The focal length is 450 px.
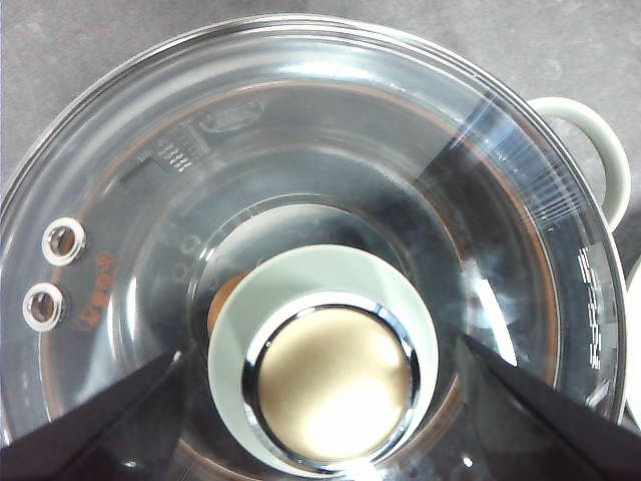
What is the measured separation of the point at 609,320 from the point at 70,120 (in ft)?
0.710

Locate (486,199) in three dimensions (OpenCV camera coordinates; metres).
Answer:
(0.072, -0.019, 0.215)

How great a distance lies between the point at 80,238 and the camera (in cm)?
17.3

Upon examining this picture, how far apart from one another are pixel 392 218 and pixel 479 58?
0.142 meters

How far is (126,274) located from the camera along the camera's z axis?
217 mm

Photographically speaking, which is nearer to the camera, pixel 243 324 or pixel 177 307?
pixel 243 324

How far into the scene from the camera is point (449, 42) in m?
0.325

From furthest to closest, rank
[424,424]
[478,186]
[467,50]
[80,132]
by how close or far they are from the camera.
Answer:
1. [467,50]
2. [424,424]
3. [478,186]
4. [80,132]

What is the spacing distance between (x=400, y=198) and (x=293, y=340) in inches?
6.96

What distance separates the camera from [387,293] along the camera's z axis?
5.25 inches

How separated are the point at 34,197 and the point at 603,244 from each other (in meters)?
0.213

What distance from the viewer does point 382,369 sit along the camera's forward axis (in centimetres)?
11.5

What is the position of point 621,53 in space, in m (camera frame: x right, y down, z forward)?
(0.213, -0.138, 0.337)

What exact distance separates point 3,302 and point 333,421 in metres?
0.126

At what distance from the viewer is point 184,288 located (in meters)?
0.263

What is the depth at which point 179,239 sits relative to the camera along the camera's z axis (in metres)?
0.246

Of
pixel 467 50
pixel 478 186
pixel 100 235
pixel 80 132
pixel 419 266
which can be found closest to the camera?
pixel 80 132

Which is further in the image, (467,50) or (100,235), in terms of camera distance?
(467,50)

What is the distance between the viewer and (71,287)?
0.180m

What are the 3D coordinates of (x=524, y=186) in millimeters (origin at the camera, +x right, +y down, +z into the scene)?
(80, -22, 192)

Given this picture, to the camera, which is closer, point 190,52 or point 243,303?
point 243,303

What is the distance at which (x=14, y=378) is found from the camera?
0.166 meters

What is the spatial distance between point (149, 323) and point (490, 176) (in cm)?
18.9
